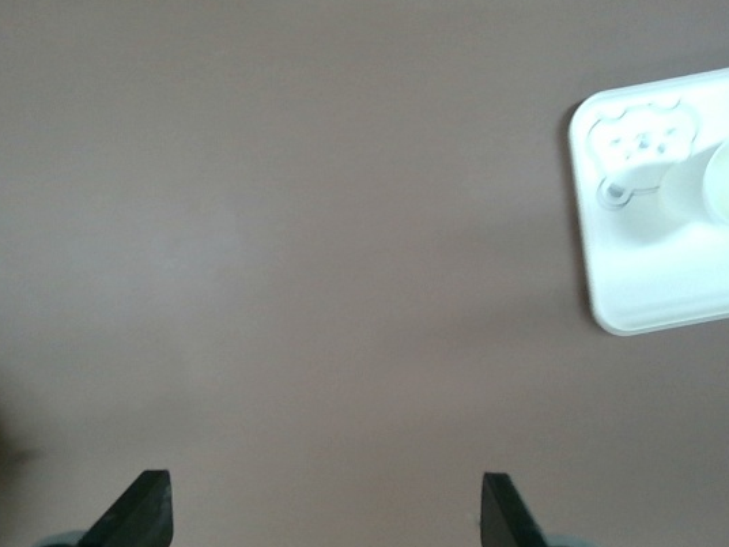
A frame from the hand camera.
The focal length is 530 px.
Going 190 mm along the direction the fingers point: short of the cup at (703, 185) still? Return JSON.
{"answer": true}
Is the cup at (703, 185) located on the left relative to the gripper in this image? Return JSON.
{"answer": false}
